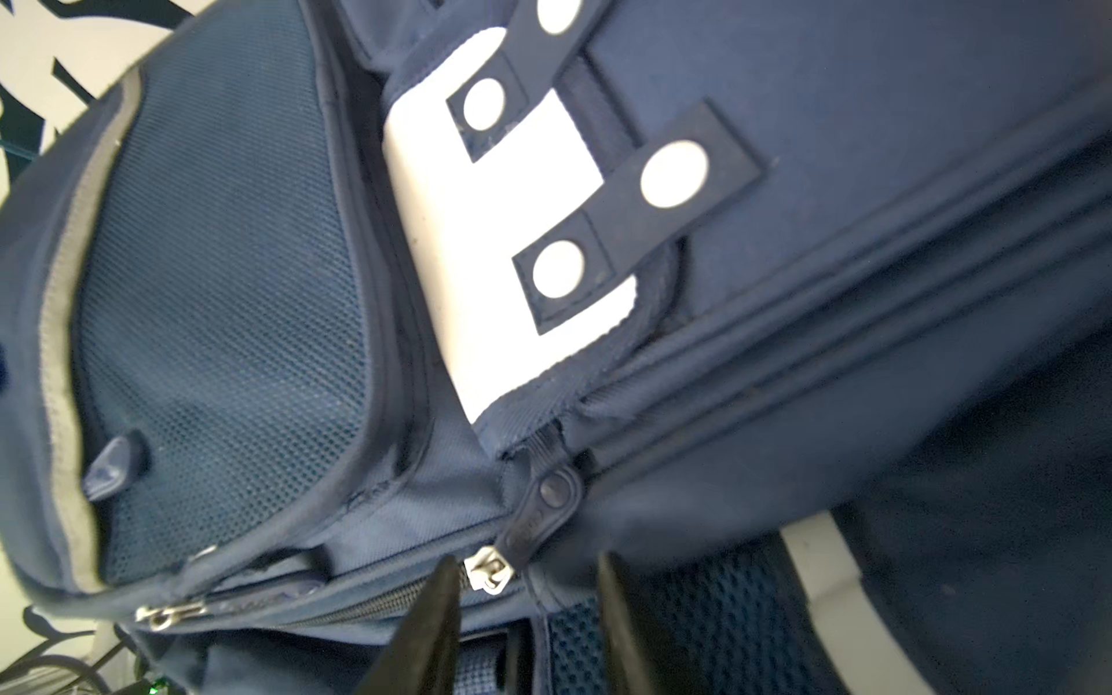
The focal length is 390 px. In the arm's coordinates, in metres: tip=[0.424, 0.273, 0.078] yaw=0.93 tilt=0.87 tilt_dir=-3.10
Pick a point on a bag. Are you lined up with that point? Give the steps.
Bag: at (523, 288)
Spot straight below the gripper: (539, 568)
Gap right in the picture ≈ 0.000 m
Gap up in the picture ≈ 0.066 m
Picture right, in the arm's axes = (cos(yaw), sin(yaw)) = (cos(0.93), sin(0.93)) = (0.598, 0.802)
Picture up, in the arm's axes = (-sin(yaw), cos(yaw)) = (-0.802, 0.598)
Move = gap right × picture right + gap up × picture up = 0.000 × (0.598, 0.802) + 0.066 × (-0.802, 0.598) = (-0.053, 0.039) m
Target = tip + move = (0.424, 0.273) + (-0.053, 0.039) = (0.371, 0.312) m
Distance to move = √((-0.053)² + 0.039²) = 0.066 m
Lined up (within 0.02 m)? 0.066 ≥ 0.02, so no
